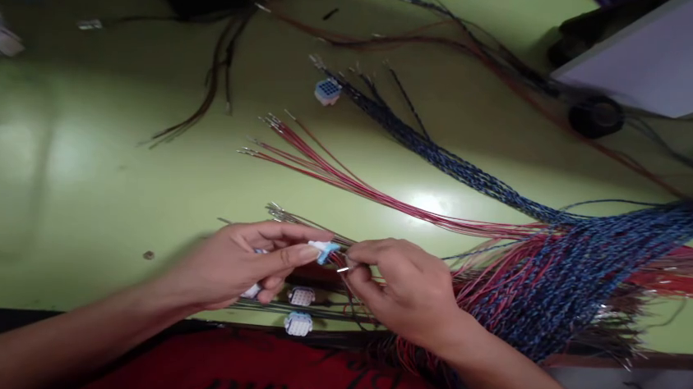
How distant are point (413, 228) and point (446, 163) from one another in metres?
0.198

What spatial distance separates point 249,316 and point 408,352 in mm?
167

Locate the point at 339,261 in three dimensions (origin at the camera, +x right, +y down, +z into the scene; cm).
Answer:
(-0.6, 7.2, 20.1)

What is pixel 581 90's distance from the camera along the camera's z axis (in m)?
0.395

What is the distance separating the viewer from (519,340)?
10.06 inches

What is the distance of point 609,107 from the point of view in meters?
0.390

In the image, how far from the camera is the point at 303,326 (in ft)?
0.716

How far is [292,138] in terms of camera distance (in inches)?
11.33

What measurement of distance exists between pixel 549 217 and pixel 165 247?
44.0 cm

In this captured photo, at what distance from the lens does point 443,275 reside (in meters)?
0.171

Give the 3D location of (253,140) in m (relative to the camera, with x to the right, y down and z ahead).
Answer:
(-0.096, -0.070, 0.278)

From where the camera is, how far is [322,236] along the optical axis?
204 millimetres

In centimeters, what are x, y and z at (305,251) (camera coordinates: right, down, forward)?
(-3.2, 5.8, 19.1)

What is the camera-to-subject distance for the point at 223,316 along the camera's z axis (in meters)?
0.223

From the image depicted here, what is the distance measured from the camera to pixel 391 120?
314 millimetres
